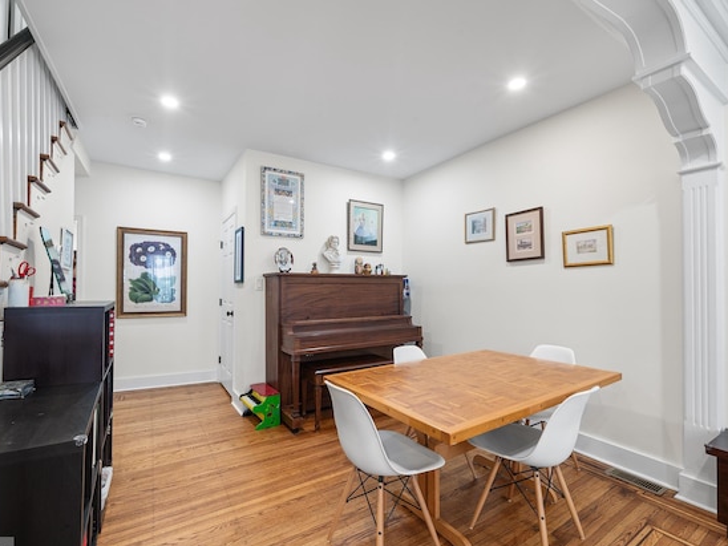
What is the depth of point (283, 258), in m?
3.75
